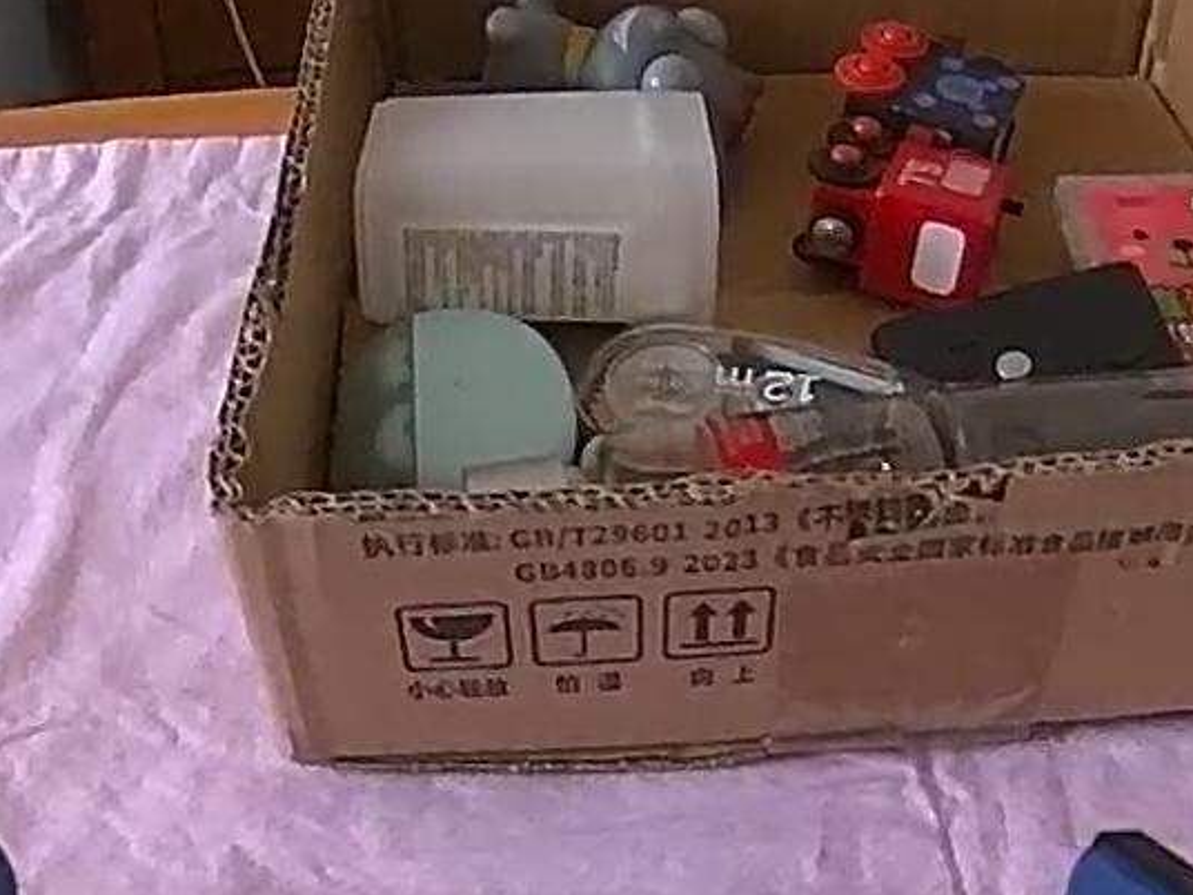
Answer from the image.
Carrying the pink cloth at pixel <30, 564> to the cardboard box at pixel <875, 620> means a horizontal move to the right in the frame.
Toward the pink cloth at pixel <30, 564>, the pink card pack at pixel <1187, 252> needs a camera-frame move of 11.0 inches left, 3.0 inches down and 0.8 inches back.
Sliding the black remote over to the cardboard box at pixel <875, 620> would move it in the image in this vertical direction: down.
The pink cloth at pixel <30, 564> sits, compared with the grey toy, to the left in the photo.
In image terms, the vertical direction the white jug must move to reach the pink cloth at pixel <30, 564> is down.
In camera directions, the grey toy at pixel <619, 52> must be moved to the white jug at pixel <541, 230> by 0.8 inches left, 2.2 inches down and 2.3 inches back.
